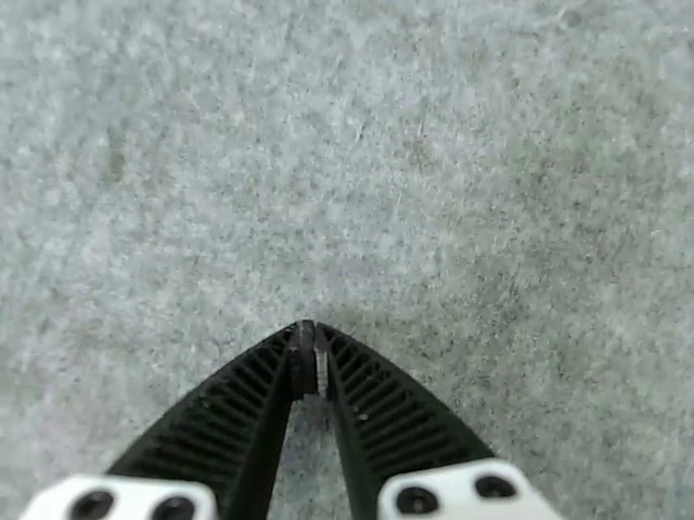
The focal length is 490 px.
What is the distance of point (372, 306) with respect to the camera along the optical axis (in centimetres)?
13.4

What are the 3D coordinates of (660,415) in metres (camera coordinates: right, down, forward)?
(0.090, 0.044, 0.136)

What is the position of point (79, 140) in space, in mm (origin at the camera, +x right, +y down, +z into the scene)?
(-68, -31, 133)

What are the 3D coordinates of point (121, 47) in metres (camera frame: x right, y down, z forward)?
(-0.059, -0.057, 0.137)

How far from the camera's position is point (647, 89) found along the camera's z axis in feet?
0.48

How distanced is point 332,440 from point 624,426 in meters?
0.08

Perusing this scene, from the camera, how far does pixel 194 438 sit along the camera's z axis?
0.09m

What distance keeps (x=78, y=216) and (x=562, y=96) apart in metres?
0.14

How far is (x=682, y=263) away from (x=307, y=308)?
108 mm

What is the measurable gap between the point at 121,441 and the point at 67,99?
9.2cm

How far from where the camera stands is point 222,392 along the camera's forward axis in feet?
0.33

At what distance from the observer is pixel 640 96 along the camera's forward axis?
146 mm

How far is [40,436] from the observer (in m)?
0.12

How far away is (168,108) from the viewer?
13.6cm

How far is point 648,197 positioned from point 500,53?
0.196ft

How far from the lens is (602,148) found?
14.4cm

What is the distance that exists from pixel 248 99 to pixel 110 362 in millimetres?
79

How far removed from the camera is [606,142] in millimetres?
144
